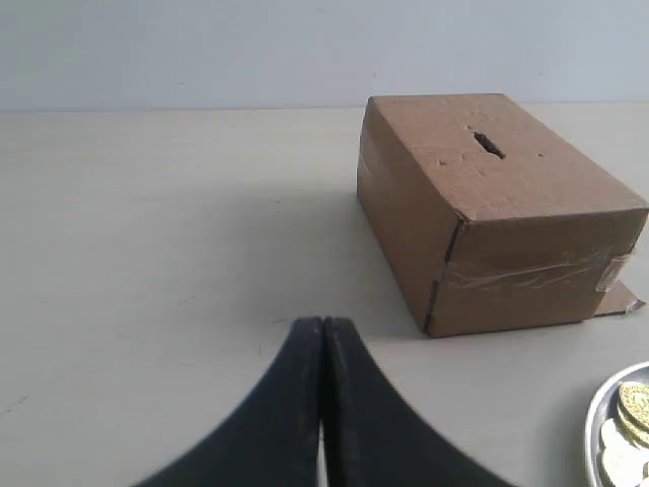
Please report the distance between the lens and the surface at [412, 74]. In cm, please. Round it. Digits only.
69
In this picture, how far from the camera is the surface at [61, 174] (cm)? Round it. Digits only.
50
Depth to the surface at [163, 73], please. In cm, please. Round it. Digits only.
62
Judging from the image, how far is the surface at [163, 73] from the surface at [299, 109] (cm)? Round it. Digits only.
18
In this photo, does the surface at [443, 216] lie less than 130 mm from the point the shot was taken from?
Nope.
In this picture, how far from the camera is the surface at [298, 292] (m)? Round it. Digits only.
0.38
